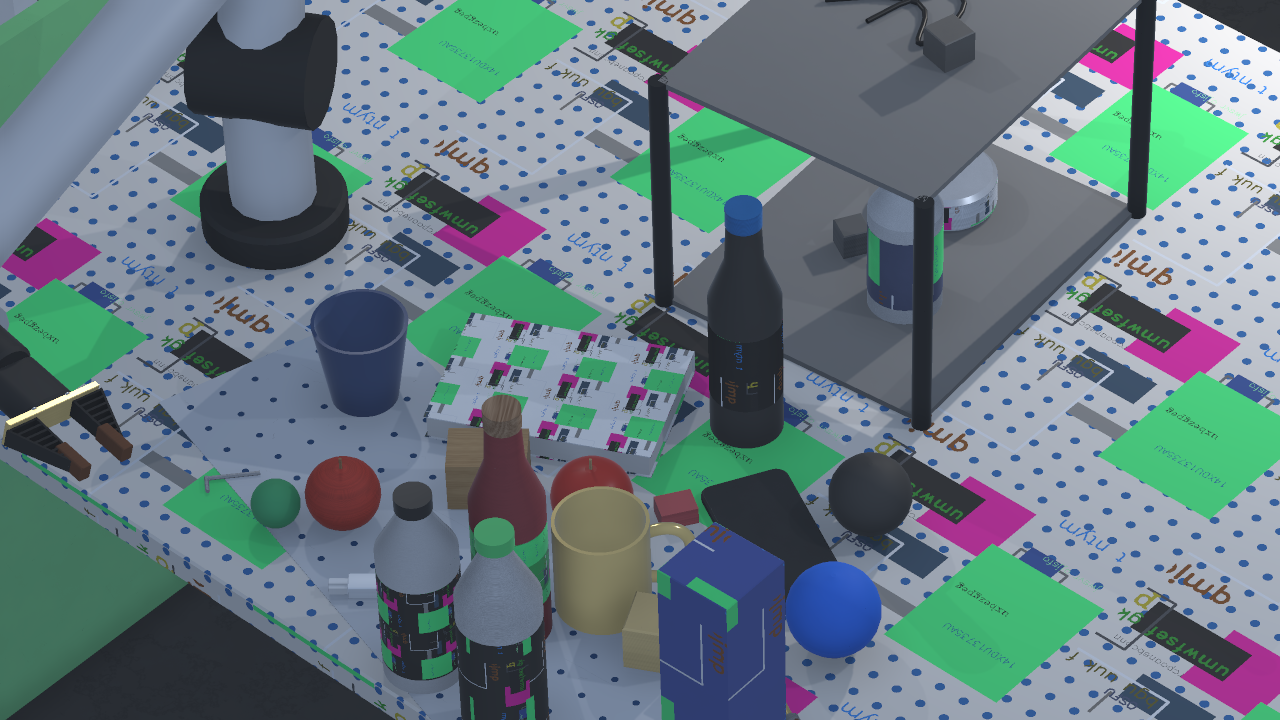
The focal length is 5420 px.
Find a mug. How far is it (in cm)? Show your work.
Position in the image: (603, 556)
Edges: (556, 610), (641, 501)
Span in pixels = √((641 - 556)² + (610 - 501)²) = 138 px
Physical span ≈ 10.9 cm
Distance from the camera = focal length × physical span / span in pixels = 5420 × 10.9 / 138 = 428.1 cm
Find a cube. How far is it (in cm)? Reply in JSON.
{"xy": [850, 235], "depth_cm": 451.7}
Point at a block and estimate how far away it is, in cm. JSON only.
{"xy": [676, 508], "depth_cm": 430.2}
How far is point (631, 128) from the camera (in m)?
4.674
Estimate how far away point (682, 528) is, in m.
4.203
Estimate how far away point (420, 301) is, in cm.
451.5
